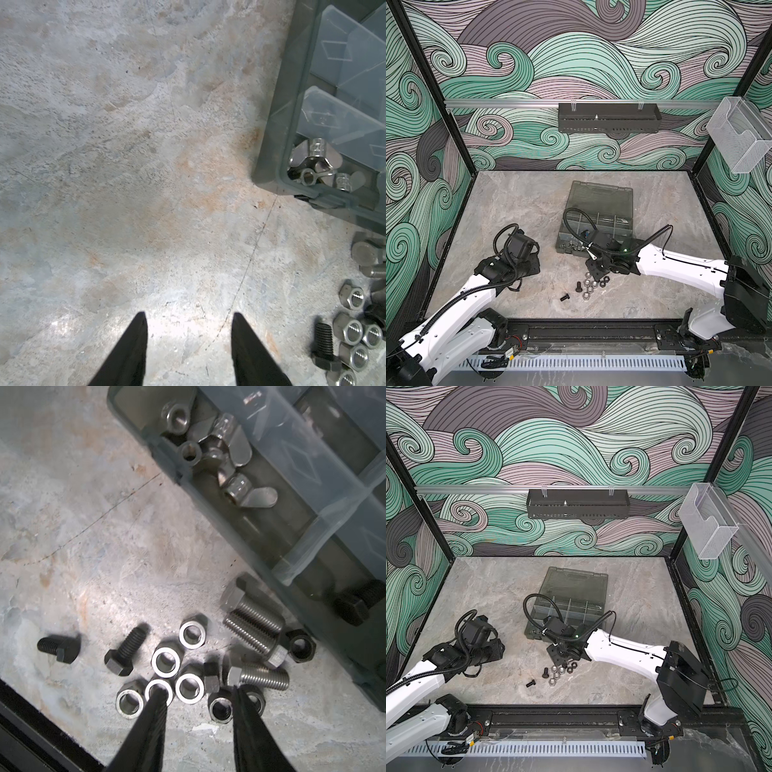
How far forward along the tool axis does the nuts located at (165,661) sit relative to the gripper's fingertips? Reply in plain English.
Close to 7.0cm.
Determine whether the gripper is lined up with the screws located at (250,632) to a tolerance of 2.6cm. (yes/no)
no
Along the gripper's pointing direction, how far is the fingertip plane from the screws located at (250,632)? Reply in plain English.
6.6cm more.
